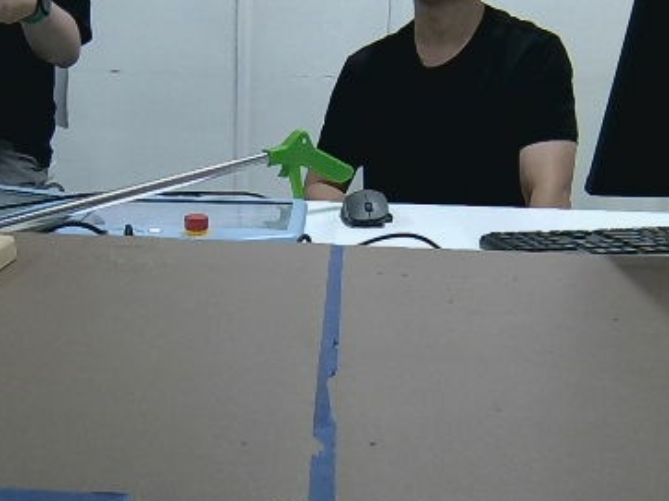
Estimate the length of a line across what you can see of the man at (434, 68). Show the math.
Real size ≈ 43.5 cm
Endpoints: (344, 66), (570, 73)
Size in the image = sqrt((570 - 344)^2 + (73 - 66)^2) = 226 px
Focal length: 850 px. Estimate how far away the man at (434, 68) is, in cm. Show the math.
Depth = focal length * real size / size in the image = 850 * 43.5 / 226 = 163.6 cm
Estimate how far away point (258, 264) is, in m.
0.629
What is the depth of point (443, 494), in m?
0.331
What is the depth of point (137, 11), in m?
2.394
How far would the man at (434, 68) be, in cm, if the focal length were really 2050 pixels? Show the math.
Depth = focal length * real size / size in the image = 2050 * 43.5 / 226 = 394.6 cm
